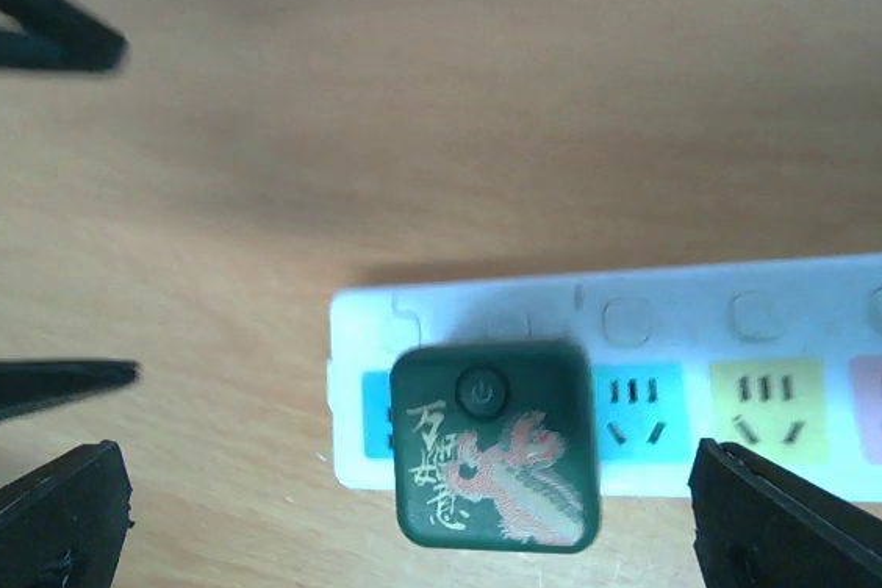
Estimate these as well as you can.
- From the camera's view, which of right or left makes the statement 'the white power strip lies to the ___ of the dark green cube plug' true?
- right
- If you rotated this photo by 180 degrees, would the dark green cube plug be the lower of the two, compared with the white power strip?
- no
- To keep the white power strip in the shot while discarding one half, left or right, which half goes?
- left
